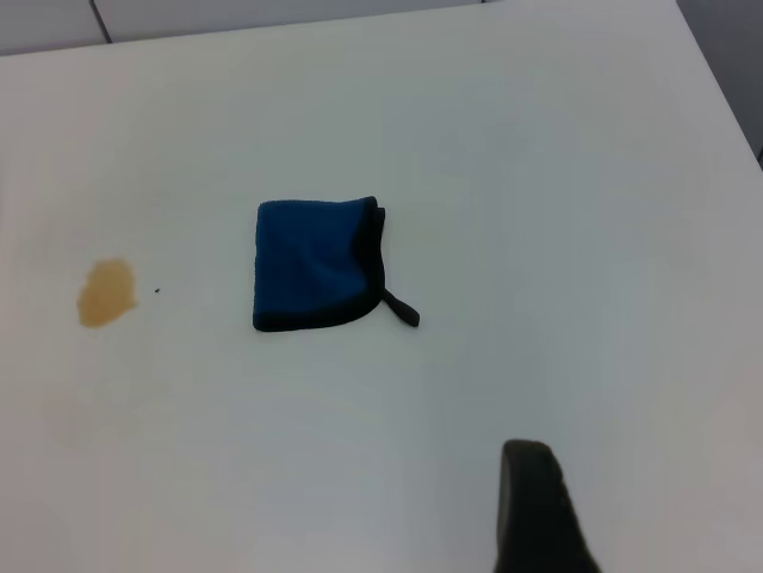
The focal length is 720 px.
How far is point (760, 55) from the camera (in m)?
0.80
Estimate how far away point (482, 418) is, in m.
0.52
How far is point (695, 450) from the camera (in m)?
0.49
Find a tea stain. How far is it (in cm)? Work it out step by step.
Location: (107, 295)
Opposite edges: (78, 297), (134, 289)
Apparent span = sqrt((134 - 78)**2 + (297 - 289)**2) = 57 px
Real span ~ 4.6 cm
Distance = focal length * real span / apparent span = 720 * 4.6 / 57 = 58.1 cm
